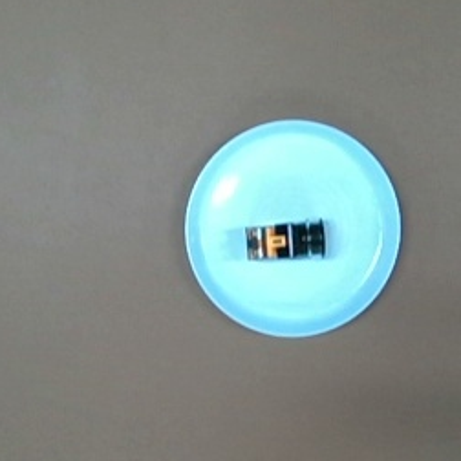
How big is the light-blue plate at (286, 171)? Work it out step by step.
True span ≈ 18.5 cm
Edge pixels: (292, 121), (292, 335)
Span in pixels = 335 - 121 = 214 px
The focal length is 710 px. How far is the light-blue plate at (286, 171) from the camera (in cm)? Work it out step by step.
Depth = focal length * true span / span in pixels = 710 * 18.5 / 214 = 61.4 cm
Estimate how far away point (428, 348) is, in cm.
64.0
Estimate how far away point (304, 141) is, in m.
0.611
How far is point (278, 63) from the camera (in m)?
0.615
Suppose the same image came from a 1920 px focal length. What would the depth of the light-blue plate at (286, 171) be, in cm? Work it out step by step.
Depth = focal length * true span / span in pixels = 1920 * 18.5 / 214 = 166.0 cm
